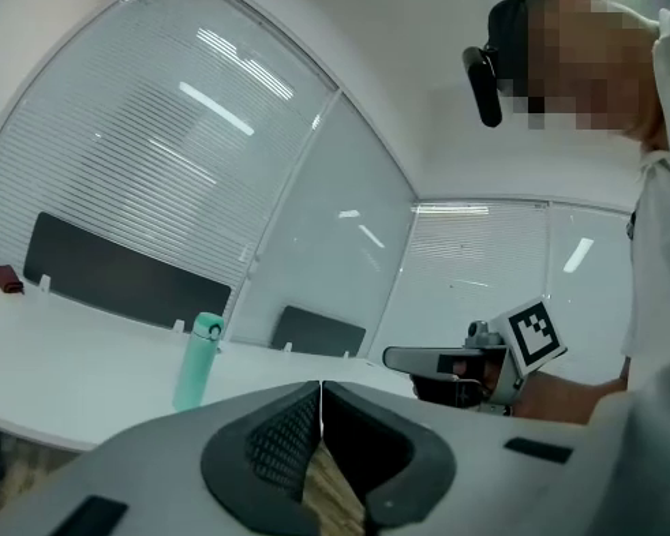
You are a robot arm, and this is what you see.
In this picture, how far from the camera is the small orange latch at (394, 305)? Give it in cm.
I'd need a view that shows the small orange latch, and this one doesn't.
